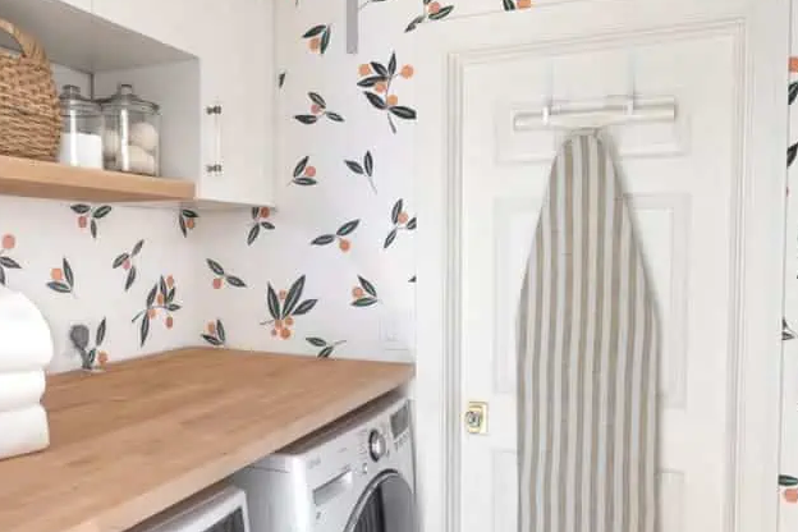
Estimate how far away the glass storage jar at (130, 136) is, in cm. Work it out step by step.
Endpoints: (130, 84), (129, 173)
True size ≈ 21.6 cm
Size in pixels = √((130 − 129)² + (173 − 84)²) = 89 px
Focal length ≈ 710 px
Distance from the camera = focal length × true size / size in pixels = 710 × 21.6 / 89 = 172.3 cm
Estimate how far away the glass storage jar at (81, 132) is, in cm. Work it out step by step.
Endpoints: (77, 87), (76, 167)
True size ≈ 17.7 cm
Size in pixels = √((77 − 76)² + (167 − 87)²) = 80 px
Distance from the camera = focal length × true size / size in pixels = 710 × 17.7 / 80 = 157.1 cm
